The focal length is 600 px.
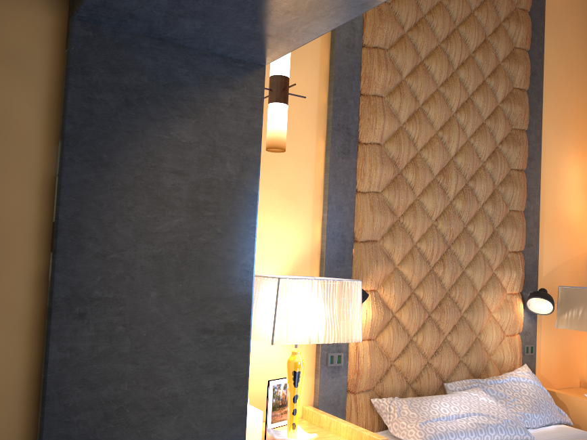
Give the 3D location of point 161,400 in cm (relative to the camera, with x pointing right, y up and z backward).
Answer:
(-37, -51, -168)

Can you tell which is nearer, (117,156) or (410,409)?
(117,156)

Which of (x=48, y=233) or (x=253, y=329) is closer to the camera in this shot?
(x=48, y=233)

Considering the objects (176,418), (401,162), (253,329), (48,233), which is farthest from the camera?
(401,162)

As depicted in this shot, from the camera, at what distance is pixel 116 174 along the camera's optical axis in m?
1.64

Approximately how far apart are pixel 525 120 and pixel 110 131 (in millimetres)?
3469

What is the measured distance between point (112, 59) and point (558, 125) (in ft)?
13.0

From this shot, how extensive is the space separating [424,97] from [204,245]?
2476mm

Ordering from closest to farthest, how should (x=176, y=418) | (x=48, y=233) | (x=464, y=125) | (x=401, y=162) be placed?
(x=48, y=233) < (x=176, y=418) < (x=401, y=162) < (x=464, y=125)

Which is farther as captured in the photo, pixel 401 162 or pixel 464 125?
pixel 464 125

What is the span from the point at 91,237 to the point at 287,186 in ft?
6.09

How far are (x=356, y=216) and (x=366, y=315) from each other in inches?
22.8

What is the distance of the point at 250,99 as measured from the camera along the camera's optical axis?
186cm

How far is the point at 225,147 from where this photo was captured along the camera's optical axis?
1810 millimetres

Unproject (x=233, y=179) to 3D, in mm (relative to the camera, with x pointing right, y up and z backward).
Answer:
(-180, 124, -1821)

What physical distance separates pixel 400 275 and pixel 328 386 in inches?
31.6

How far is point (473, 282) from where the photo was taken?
13.2 ft

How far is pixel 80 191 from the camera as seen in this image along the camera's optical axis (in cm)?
159

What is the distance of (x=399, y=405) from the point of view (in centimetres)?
343

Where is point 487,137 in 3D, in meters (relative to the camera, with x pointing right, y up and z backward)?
(1.32, 0.56, -4.09)

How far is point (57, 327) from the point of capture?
5.07ft

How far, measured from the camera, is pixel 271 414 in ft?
10.2

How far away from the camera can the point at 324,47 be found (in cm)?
354
